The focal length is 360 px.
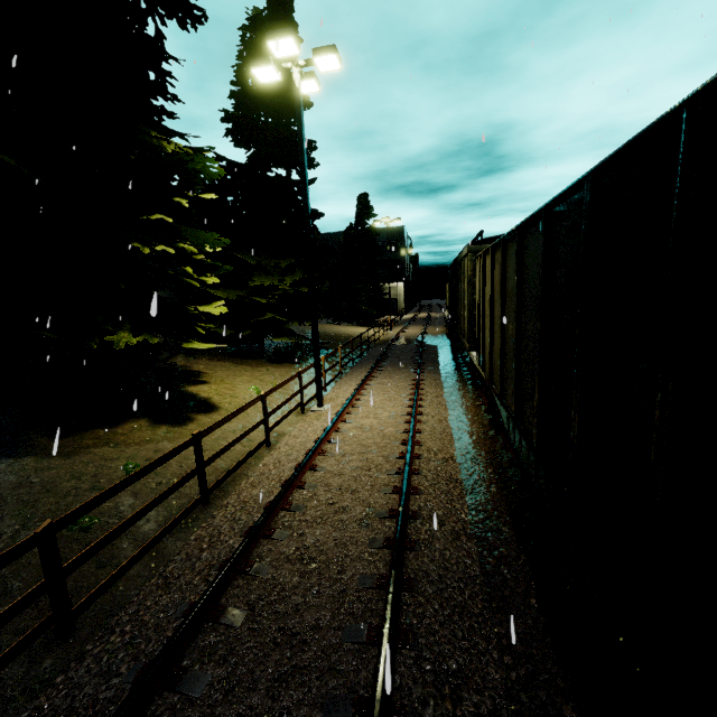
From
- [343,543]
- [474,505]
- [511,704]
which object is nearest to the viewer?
[511,704]

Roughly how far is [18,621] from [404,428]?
739 cm

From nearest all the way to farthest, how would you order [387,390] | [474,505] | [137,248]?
1. [474,505]
2. [137,248]
3. [387,390]

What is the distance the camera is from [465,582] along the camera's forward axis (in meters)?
4.41

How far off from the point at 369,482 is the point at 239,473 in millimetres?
2839

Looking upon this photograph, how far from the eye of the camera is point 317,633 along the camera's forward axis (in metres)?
3.77

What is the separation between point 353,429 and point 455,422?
2.79 m

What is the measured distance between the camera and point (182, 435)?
8.36 meters

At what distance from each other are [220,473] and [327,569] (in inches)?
145

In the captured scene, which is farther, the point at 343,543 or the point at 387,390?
the point at 387,390

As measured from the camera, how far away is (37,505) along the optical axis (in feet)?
18.0

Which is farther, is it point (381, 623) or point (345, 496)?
point (345, 496)

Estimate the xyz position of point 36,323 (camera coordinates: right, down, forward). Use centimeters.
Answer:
(-639, -70, 711)

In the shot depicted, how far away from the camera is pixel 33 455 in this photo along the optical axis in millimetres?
6777

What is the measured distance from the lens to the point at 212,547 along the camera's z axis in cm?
523

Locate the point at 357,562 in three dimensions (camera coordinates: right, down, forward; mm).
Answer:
(-7, 2698, 4730)

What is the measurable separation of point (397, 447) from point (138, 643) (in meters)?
5.54

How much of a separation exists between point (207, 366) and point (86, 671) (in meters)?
12.1

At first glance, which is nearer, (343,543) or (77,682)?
(77,682)

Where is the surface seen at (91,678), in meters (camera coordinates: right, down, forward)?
(-2.59, 3.11, 3.48)

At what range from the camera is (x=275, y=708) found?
3100mm

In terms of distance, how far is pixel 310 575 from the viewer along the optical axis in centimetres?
457

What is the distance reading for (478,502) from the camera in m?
6.04
